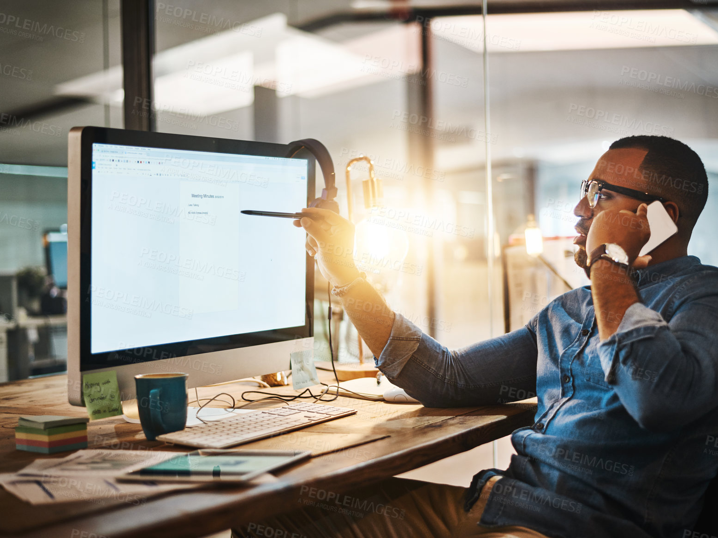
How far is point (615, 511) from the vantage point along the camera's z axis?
0.96 m

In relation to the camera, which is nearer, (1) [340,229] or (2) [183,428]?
(2) [183,428]

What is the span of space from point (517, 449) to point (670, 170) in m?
0.63

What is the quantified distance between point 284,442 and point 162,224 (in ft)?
1.54

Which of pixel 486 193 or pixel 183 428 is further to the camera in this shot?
pixel 486 193

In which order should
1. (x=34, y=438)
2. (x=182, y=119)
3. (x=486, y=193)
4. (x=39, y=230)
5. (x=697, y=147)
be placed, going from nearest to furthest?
(x=34, y=438) → (x=697, y=147) → (x=486, y=193) → (x=182, y=119) → (x=39, y=230)

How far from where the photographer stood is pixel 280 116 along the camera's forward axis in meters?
2.69

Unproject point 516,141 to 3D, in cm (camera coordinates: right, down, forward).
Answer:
(55, -45, 199)

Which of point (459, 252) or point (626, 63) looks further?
point (459, 252)

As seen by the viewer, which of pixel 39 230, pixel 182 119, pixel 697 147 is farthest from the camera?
pixel 39 230

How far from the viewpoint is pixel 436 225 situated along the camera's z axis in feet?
7.47

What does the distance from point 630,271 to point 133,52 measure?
1.95m

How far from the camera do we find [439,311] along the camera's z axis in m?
2.32

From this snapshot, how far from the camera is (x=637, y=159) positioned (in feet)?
3.74

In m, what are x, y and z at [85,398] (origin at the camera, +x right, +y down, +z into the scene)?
(-0.47, 0.22, 0.99)

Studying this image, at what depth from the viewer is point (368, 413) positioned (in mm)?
1165

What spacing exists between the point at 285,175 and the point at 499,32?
3.84 feet

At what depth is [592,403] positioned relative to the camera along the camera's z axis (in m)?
1.05

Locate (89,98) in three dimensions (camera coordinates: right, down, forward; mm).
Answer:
(-1611, -1020, 3420)

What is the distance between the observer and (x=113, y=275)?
102cm

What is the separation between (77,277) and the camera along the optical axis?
97 cm

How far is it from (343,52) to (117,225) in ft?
6.22

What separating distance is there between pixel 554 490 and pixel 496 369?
0.31m
